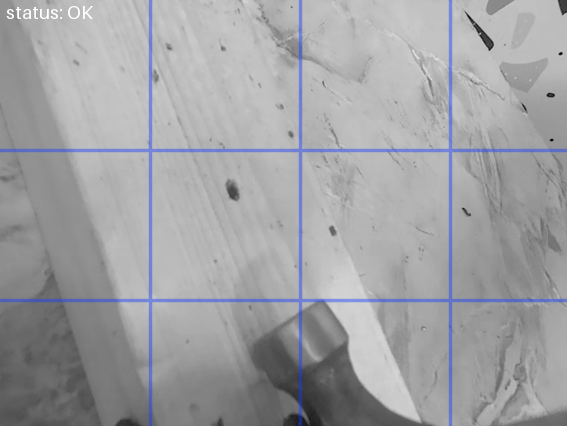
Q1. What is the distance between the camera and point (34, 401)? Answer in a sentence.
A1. The depth is 97 mm.

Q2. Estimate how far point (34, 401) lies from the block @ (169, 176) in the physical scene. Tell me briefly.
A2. 65 mm or so.

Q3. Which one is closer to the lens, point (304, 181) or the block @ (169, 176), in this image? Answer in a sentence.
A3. That's the block @ (169, 176).

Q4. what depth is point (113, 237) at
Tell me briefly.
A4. Approximately 86 mm.

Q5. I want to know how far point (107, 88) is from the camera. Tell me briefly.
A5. Roughly 98 mm.

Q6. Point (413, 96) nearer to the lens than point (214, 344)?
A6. no

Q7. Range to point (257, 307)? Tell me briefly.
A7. Maybe 105 mm.

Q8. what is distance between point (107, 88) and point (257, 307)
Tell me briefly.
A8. Roughly 65 mm.

